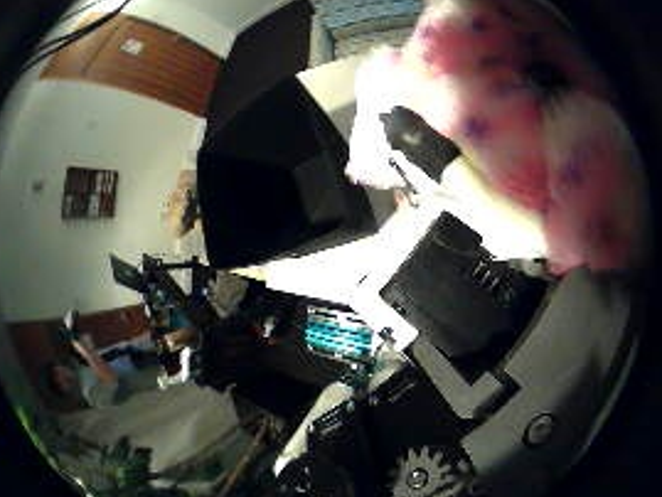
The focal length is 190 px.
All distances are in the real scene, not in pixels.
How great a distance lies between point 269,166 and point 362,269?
0.39 m

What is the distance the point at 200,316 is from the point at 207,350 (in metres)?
0.18

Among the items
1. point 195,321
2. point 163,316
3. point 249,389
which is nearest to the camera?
point 195,321

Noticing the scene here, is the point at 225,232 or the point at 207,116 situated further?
the point at 207,116

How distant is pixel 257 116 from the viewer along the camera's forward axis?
0.30m

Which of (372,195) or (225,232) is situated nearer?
(225,232)

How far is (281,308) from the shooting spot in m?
1.27

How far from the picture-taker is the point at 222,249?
0.33 m

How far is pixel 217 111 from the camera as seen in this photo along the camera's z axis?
1.87m

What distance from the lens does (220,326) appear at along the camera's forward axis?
761 mm

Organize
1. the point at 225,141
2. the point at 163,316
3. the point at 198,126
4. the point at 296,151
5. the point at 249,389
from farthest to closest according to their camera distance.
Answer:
1. the point at 198,126
2. the point at 249,389
3. the point at 163,316
4. the point at 296,151
5. the point at 225,141

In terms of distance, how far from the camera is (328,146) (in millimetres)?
213

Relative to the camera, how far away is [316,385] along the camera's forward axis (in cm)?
136.4

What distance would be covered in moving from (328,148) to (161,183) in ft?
8.64

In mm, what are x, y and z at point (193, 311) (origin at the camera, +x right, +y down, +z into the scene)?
(-696, 330, 771)

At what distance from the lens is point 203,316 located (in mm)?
777

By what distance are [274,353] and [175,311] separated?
1017 millimetres

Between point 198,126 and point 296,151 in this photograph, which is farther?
point 198,126

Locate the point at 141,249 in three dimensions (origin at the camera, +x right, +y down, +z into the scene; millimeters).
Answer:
(-2245, 31, 1537)

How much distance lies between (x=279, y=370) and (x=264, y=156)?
176.8 cm

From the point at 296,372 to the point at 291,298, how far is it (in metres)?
0.70

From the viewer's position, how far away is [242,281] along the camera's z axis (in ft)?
4.11

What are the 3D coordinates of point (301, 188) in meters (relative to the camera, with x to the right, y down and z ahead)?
(-0.088, -0.184, 0.544)
